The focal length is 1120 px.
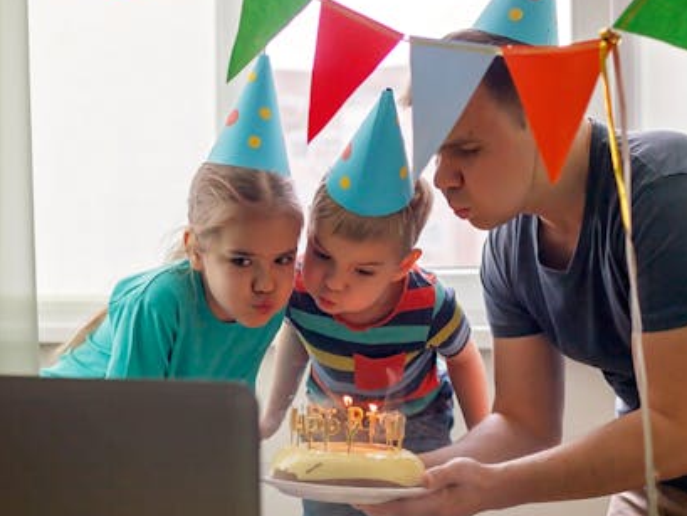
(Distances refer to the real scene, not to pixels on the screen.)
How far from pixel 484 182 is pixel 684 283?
0.26 meters

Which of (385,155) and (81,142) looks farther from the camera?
(81,142)

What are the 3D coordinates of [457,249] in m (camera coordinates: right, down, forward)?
(0.23, -0.02, 2.27)

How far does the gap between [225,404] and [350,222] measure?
1.12 metres

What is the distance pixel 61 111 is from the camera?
91.4 inches

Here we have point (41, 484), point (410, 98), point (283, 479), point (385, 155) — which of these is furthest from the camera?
point (385, 155)

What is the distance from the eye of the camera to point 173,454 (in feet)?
2.38

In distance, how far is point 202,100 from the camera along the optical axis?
2.29 meters

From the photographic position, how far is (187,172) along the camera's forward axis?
2.29 metres

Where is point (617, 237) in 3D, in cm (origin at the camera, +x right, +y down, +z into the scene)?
(32, -2, 136)

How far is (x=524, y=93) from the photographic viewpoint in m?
1.16

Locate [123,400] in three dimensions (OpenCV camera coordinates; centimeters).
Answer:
(-15, 10, 75)

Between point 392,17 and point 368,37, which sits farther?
point 392,17

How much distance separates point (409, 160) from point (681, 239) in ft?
2.60

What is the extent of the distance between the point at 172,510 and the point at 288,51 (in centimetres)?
169

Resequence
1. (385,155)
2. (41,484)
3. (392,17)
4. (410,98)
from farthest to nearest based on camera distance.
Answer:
(392,17)
(385,155)
(410,98)
(41,484)

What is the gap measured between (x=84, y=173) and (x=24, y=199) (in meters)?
0.77

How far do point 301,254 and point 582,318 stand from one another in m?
0.64

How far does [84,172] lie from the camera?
2.33 meters

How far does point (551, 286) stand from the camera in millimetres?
1472

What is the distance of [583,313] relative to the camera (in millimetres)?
1446

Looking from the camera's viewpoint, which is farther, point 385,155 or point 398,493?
point 385,155

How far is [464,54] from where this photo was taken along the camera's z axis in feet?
3.83
